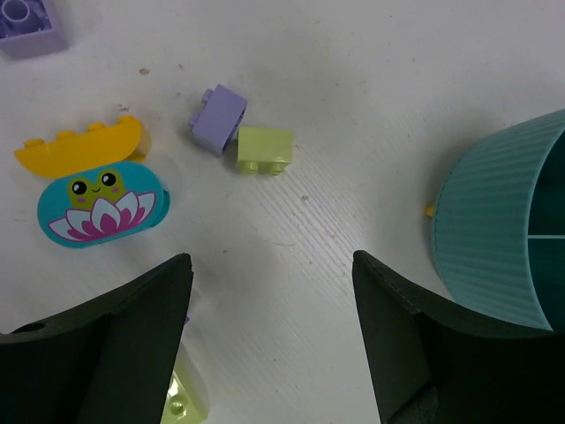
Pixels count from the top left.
Q1. Looking across the image horizontally, which side of the purple brick seen at (214,125) are the gripper fingers on?
A1. right

Q2. Does the straight-line distance between the gripper's fingertips and the pale green square plastic brick seen at (263,147) exceed 48 mm?
A2. yes

